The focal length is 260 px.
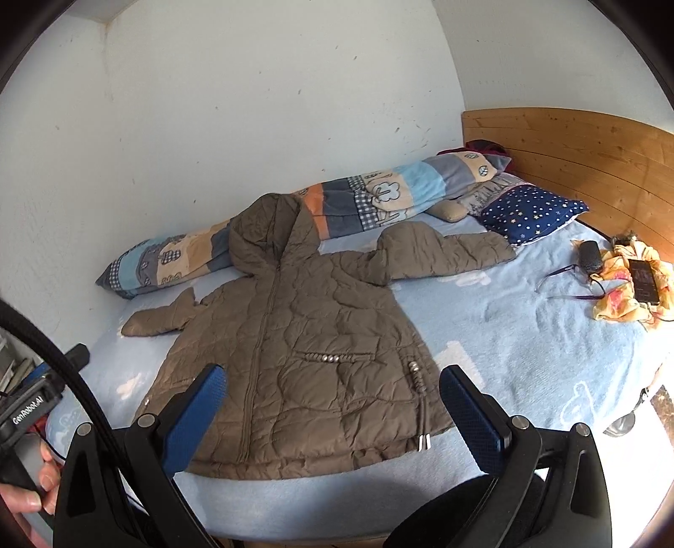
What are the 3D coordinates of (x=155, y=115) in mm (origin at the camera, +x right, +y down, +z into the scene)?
(-980, -961, 912)

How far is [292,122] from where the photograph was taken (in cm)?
107.0

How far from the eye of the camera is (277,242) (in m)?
0.81

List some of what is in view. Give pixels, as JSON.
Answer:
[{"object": "dark phone", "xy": [644, 279]}, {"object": "wooden headboard", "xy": [590, 159]}, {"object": "crumpled yellow cloth", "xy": [623, 286]}, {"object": "small black case", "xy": [590, 257]}]

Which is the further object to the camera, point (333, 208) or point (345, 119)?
point (345, 119)

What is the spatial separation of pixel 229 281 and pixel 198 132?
0.93 m

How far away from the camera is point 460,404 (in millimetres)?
86

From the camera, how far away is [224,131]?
3.436ft

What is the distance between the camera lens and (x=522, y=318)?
0.37 meters

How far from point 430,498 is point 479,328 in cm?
28.9

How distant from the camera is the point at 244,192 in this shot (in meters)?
1.23

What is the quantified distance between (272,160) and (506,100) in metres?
1.20

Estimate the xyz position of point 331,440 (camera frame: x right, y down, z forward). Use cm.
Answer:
(-0.1, 17.4, 25.8)

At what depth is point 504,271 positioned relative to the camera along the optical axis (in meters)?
0.50

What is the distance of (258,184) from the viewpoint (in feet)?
4.00

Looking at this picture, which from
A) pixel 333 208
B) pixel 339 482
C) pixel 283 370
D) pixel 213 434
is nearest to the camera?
pixel 339 482

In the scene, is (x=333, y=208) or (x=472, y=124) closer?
(x=333, y=208)

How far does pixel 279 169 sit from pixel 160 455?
1334 millimetres
